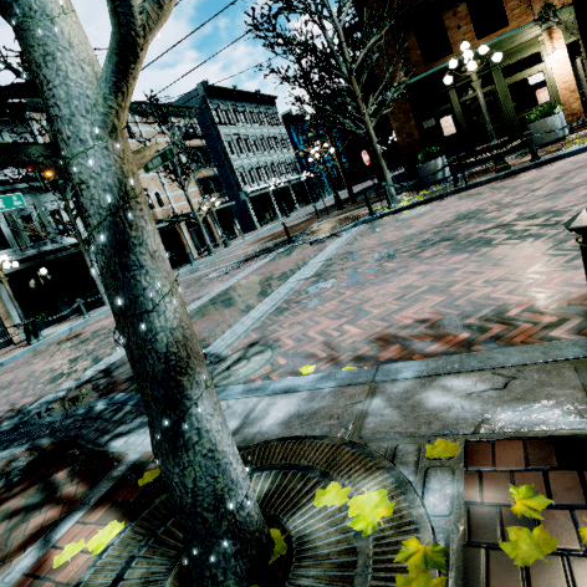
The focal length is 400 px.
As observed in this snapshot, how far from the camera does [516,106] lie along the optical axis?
849 inches

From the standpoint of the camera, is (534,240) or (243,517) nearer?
(243,517)

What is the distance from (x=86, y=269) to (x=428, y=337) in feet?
71.3

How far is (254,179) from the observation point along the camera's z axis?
124 feet

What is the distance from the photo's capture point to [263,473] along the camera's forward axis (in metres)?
2.49

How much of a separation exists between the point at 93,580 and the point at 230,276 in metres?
10.9

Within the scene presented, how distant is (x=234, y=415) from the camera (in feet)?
11.0

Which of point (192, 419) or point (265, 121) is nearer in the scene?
point (192, 419)

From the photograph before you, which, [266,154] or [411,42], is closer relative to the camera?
[411,42]

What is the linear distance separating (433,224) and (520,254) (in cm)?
384

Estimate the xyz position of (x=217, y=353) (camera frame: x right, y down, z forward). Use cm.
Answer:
(-107, 82, 556)

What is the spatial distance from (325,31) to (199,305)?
10.2 meters

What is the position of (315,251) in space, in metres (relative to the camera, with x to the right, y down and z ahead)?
(0.59, -1.19, 11.06)

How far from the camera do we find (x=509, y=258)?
4.90m

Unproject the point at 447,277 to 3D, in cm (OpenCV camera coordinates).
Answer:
(191, -21, 505)

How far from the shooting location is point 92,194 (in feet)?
5.44

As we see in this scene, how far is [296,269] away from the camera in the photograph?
9548mm

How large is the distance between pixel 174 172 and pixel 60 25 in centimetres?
2320

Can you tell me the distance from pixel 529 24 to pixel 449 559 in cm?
1641

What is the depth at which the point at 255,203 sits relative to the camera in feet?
122

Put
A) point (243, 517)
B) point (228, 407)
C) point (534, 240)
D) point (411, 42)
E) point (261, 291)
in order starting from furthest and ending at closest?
point (411, 42)
point (261, 291)
point (534, 240)
point (228, 407)
point (243, 517)

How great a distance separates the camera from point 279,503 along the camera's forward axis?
2.20 m

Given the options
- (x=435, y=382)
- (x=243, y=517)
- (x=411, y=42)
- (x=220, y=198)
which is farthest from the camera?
(x=220, y=198)
